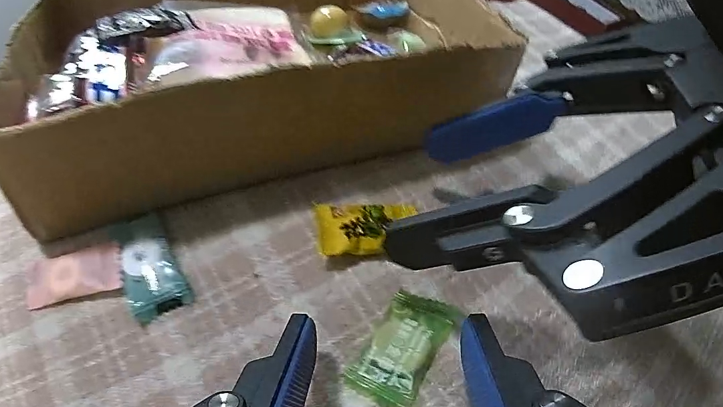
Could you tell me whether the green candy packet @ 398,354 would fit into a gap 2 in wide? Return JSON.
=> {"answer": true}
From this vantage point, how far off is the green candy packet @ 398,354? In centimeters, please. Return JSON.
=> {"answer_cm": 13.9}
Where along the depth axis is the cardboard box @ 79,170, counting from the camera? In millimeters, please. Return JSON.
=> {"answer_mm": 119}
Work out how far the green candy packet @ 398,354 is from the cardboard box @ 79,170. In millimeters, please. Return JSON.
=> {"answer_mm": 135}
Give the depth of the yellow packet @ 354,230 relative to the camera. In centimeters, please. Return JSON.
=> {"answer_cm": 16.3}
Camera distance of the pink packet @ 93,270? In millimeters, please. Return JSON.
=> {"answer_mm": 131}
